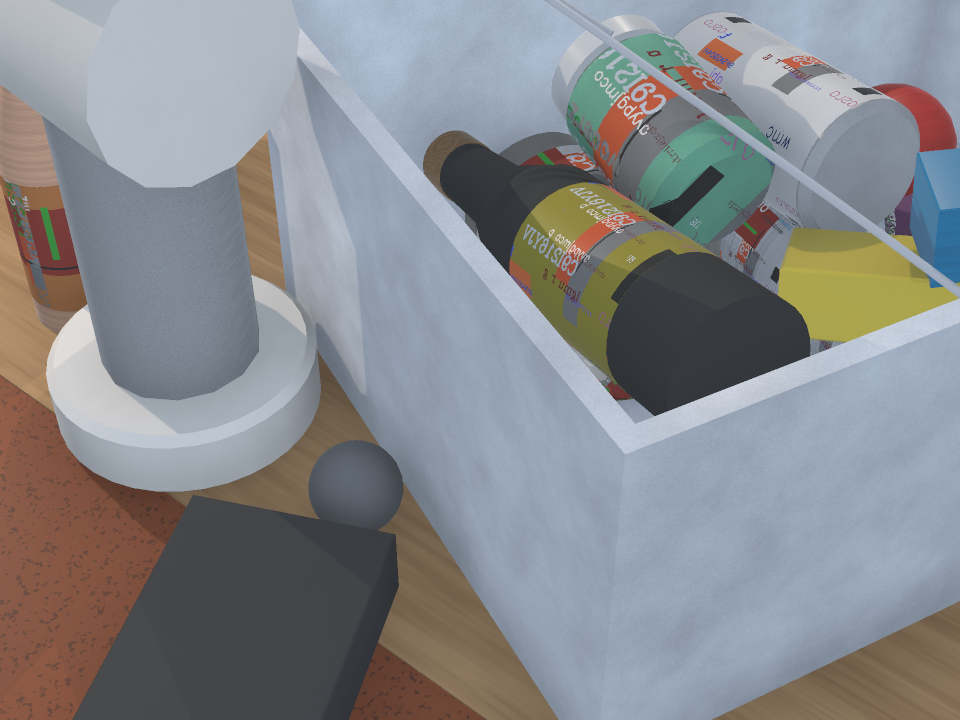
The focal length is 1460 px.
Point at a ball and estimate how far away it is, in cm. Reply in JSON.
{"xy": [356, 485], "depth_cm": 59.4}
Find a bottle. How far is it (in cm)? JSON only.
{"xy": [619, 278], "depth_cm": 52.4}
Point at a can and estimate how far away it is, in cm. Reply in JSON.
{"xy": [810, 122], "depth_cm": 61.1}
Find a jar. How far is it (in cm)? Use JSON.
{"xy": [661, 131], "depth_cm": 58.3}
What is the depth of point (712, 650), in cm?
51.9
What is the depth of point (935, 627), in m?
0.584
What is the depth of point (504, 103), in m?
0.705
